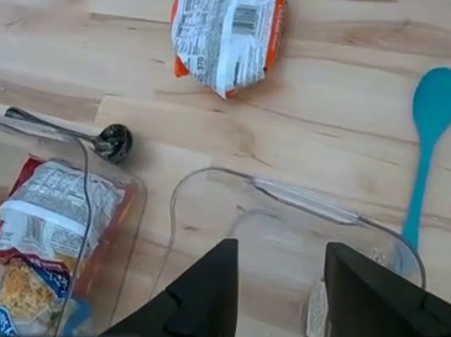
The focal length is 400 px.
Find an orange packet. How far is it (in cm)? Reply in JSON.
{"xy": [230, 3], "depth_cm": 37.6}
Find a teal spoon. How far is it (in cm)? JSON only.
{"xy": [439, 90], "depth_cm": 33.1}
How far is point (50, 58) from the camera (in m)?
0.476
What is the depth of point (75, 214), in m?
0.363
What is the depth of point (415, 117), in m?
0.340
